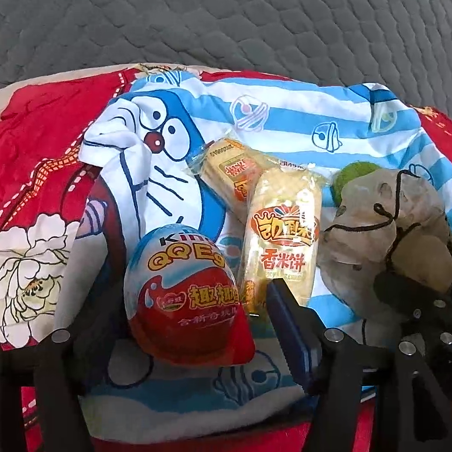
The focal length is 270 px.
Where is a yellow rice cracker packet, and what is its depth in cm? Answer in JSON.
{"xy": [284, 238], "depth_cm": 12.7}
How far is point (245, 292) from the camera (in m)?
0.125
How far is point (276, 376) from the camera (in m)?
0.113
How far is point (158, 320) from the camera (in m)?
0.093
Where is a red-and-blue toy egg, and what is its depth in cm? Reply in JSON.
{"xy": [184, 298], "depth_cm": 9.5}
